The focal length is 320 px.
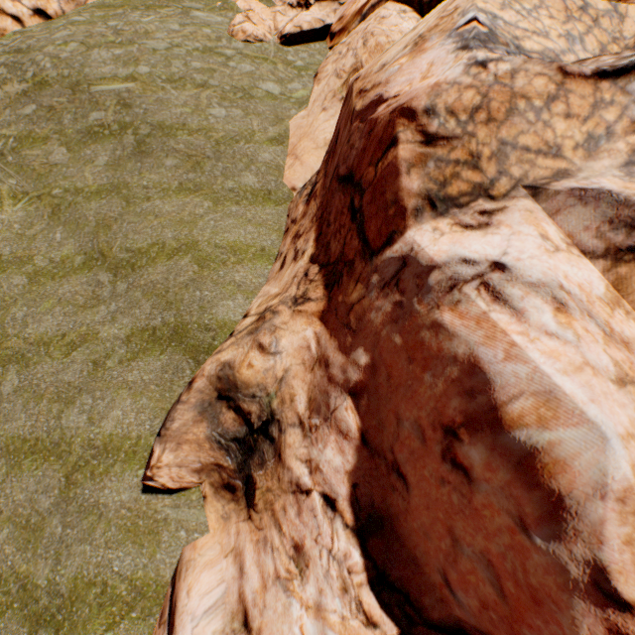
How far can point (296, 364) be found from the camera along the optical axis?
6.91m

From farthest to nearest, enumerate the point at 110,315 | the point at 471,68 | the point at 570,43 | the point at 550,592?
the point at 110,315, the point at 570,43, the point at 471,68, the point at 550,592

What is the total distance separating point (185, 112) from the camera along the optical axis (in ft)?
44.9

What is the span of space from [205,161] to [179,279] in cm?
562

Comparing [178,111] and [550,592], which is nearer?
[550,592]

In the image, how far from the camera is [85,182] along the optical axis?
12.6 metres

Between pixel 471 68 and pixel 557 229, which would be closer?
pixel 557 229

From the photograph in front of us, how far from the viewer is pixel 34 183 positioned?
12914mm

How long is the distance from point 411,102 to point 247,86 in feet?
44.1

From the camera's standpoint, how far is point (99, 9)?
61.8 ft

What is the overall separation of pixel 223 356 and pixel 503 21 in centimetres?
835

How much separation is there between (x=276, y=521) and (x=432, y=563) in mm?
3266

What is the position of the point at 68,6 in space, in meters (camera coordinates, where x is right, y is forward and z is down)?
(-15.69, 20.05, -19.64)

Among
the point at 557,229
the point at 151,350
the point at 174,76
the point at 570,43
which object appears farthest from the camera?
the point at 174,76

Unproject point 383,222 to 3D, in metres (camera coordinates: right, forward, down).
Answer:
(1.06, 5.12, -1.53)

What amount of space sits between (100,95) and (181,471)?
16.2 m

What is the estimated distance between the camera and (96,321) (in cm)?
1017

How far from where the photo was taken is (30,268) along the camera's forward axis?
1128cm

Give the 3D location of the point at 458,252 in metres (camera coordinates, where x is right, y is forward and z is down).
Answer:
(1.72, 3.86, -0.79)

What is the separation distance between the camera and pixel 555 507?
7.89 feet

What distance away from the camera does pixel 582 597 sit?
7.43 feet

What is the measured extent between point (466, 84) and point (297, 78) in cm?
1447

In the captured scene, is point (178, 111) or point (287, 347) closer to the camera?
point (287, 347)
